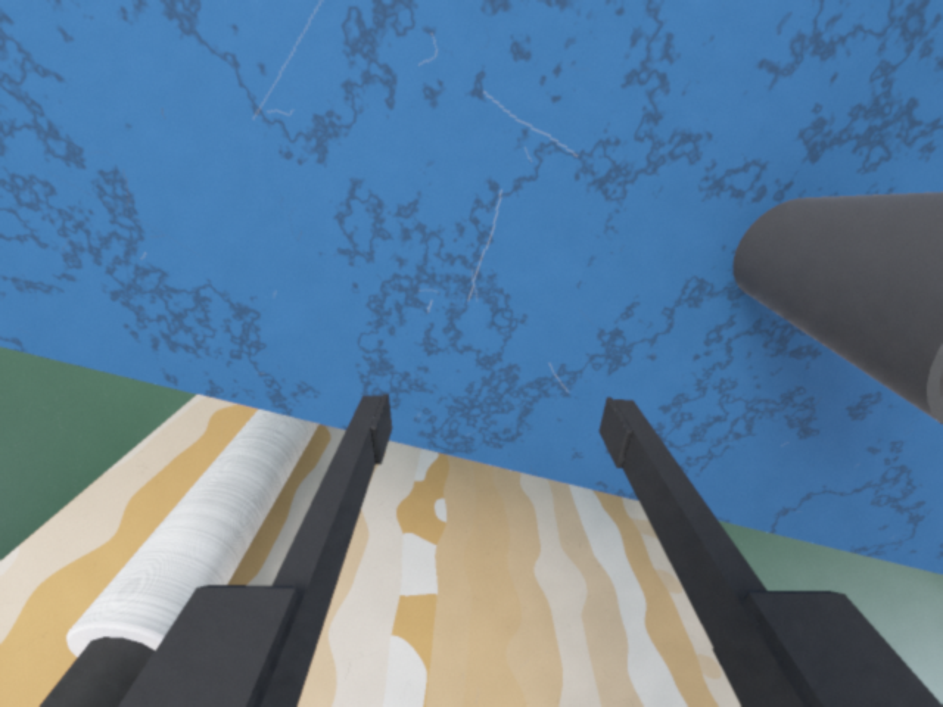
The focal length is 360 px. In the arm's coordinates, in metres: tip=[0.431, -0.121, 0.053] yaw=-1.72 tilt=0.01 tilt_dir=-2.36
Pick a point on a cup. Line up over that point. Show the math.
Cup: pixel (858, 283)
Going straight down, the gripper lands at: (486, 323)
Error right in the picture ~ 0.111 m
Error up in the picture ~ 0.043 m
Picture right, in the arm's axes = (cos(yaw), sin(yaw)) = (cos(-1.72), sin(-1.72)) = (-0.149, -0.989)
Picture up, in the arm's axes = (-sin(yaw), cos(yaw)) = (0.989, -0.149)
Move = error right * picture right + error up * picture up = 0.111 * (-0.149, -0.989) + 0.043 * (0.989, -0.149) = (0.026, -0.116) m
New position = tip + move = (0.431, -0.121) + (0.026, -0.116) = (0.457, -0.237) m
Length of the move = sqrt(0.026**2 + (-0.116)**2) = 0.119 m
Already lined up (within 0.02 m)? 0.119 >= 0.02, so no
